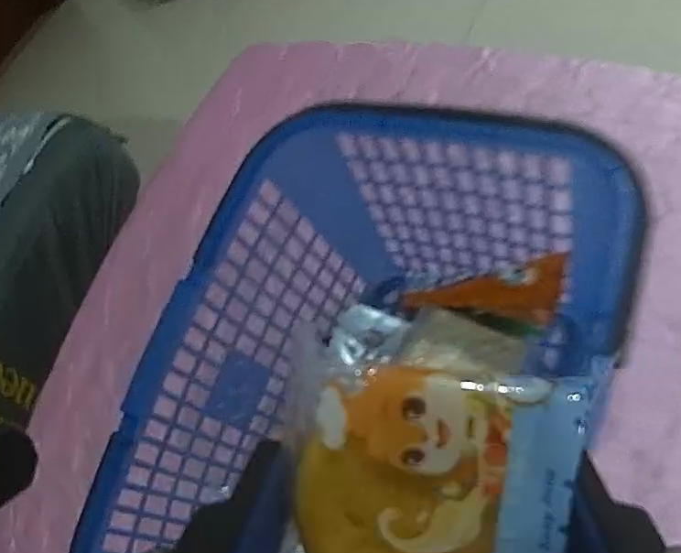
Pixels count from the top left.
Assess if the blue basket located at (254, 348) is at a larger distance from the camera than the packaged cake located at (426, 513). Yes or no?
yes
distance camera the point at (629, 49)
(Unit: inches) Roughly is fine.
about 34 inches
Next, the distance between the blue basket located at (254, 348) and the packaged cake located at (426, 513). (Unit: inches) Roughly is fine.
about 7 inches
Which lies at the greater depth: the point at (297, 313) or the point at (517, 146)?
the point at (297, 313)
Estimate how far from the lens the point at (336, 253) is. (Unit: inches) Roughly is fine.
about 12 inches
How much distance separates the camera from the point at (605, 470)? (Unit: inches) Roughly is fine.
about 9 inches
